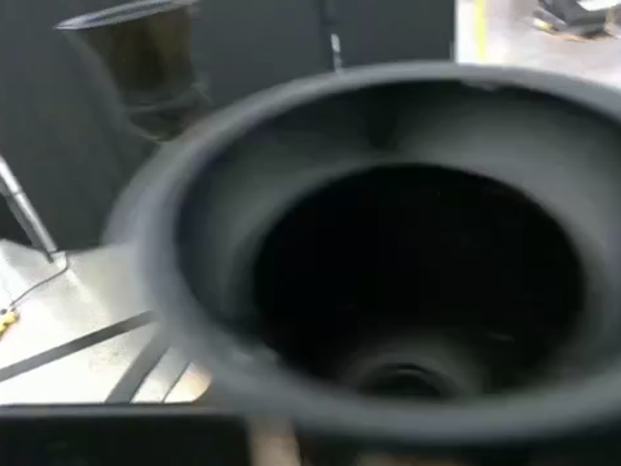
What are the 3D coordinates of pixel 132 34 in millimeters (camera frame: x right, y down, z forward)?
(-41, -46, 97)

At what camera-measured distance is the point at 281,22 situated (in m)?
1.930

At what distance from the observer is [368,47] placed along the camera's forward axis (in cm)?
221.9

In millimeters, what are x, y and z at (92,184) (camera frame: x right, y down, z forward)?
(-1036, -230, 2000)

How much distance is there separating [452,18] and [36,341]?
2.642m

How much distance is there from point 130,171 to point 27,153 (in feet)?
1.410

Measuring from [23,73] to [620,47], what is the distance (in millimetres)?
4084

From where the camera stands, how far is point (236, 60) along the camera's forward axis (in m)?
1.901

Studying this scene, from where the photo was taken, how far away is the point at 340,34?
6.942 ft

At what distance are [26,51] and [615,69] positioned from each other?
3618mm

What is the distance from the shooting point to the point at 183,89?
0.109m

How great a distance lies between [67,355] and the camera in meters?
1.619

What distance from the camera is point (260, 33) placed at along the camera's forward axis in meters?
1.905

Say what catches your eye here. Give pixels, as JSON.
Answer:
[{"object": "candle stick holder", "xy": [421, 259]}]

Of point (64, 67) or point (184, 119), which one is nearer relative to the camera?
point (184, 119)

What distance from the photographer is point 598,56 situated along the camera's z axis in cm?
323.1

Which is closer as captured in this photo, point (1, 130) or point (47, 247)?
point (1, 130)

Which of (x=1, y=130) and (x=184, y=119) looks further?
(x=1, y=130)
